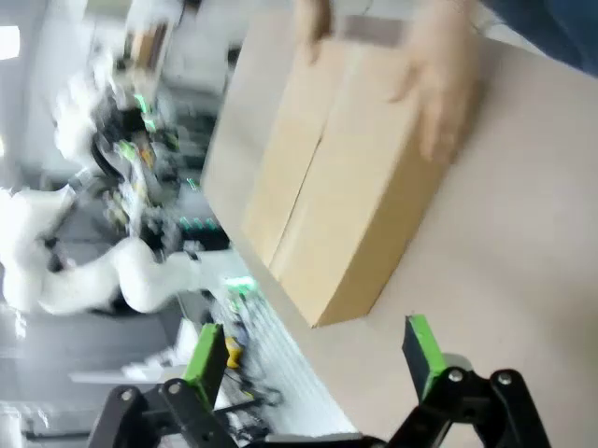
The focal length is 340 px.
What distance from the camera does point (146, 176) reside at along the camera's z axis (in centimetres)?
216.9

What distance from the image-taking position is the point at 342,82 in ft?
1.278

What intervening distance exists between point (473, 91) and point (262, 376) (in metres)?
0.892

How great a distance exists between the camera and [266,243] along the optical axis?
0.526 meters

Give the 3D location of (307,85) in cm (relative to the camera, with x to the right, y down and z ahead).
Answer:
(1.2, -20.6, 44.3)

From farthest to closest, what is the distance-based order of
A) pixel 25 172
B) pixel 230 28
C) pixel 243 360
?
pixel 25 172 → pixel 230 28 → pixel 243 360

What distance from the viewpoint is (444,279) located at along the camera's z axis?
38.9 centimetres

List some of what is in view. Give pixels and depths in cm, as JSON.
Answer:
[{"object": "box", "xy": [346, 186], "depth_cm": 38.8}]

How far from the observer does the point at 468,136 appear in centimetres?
36.0

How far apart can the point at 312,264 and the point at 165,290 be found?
511 millimetres

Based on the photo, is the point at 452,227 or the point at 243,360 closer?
the point at 452,227

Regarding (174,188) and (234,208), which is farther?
(174,188)

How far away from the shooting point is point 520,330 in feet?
0.997

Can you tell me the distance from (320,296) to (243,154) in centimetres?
49.6

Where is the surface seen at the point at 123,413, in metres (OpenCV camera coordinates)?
(-0.052, 0.054, 0.080)

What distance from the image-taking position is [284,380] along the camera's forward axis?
0.846 meters

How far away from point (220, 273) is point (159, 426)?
0.869 metres

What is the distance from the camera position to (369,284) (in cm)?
43.3
